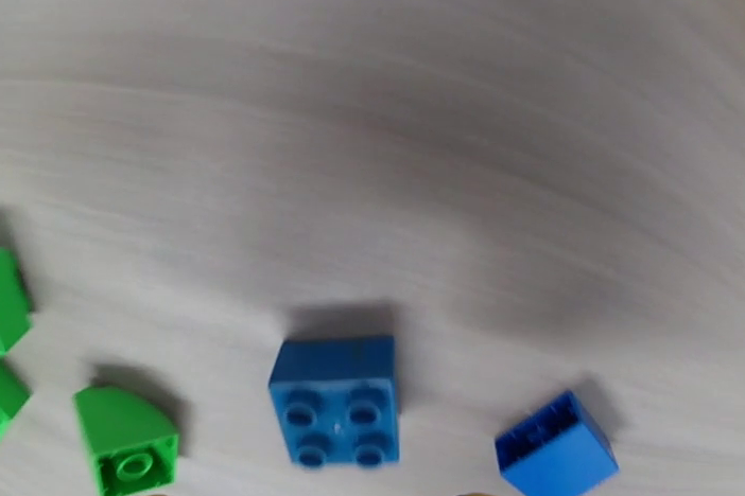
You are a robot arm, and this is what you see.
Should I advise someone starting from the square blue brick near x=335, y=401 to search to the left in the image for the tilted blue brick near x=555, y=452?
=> No
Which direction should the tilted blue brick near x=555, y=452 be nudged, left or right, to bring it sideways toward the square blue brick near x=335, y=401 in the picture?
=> Left
